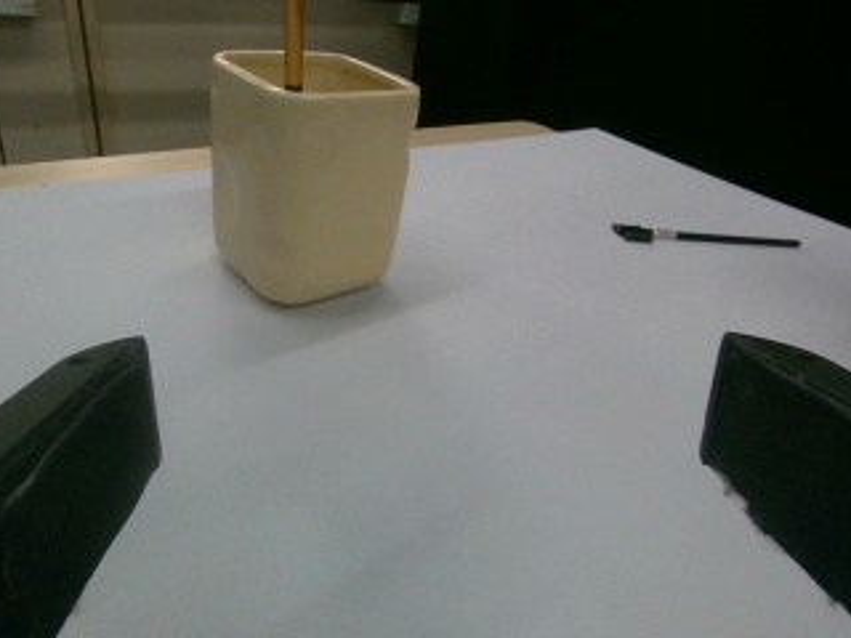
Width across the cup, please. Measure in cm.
9.7 cm.

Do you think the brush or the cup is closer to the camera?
The cup.

